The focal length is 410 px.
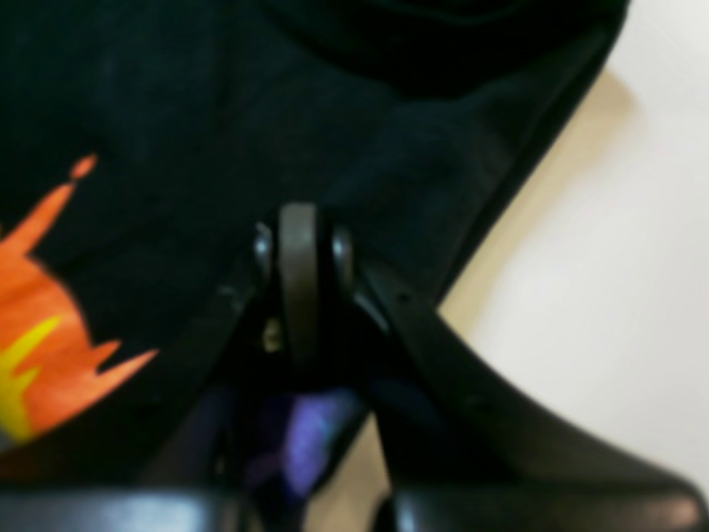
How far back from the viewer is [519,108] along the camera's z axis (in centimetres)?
13.1

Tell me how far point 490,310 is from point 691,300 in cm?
6.1

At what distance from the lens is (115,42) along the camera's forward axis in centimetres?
14.6

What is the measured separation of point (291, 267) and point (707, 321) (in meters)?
0.132

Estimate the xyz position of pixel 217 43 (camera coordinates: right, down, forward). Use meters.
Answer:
(-0.051, -0.083, 0.146)

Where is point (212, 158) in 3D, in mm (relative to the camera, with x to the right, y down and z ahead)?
(-49, -37, 135)

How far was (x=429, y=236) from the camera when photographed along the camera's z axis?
0.123 meters

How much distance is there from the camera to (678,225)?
0.466ft

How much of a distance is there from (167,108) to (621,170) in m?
0.161

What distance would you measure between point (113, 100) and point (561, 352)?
0.180m

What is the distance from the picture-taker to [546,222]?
14.4cm

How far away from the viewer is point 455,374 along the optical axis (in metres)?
0.063

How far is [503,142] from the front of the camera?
13.0cm

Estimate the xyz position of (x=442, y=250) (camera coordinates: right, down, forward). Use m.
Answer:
(0.025, -0.005, 0.123)

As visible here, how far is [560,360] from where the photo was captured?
5.32 inches

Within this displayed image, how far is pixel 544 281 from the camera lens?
14.0 cm

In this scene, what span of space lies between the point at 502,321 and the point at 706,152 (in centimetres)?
9.0

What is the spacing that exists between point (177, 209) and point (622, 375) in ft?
0.499
